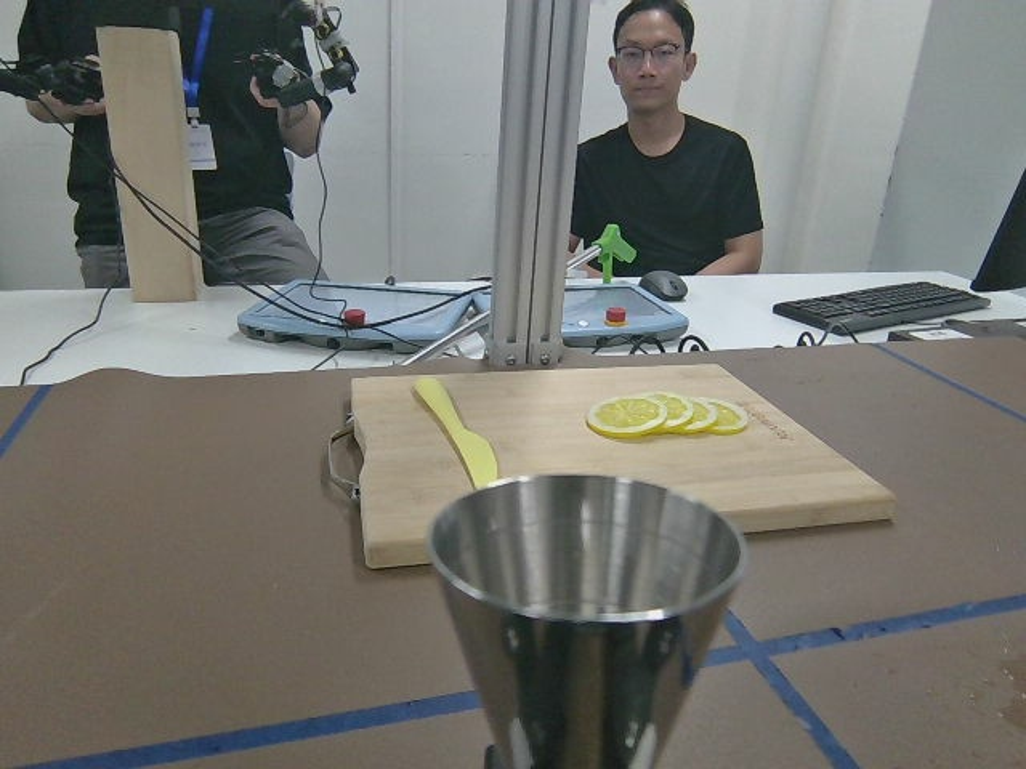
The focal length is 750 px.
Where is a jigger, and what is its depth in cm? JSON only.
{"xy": [589, 585], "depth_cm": 14.6}
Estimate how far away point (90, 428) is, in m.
0.539
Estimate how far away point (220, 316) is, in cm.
112.5
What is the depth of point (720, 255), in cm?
181.4
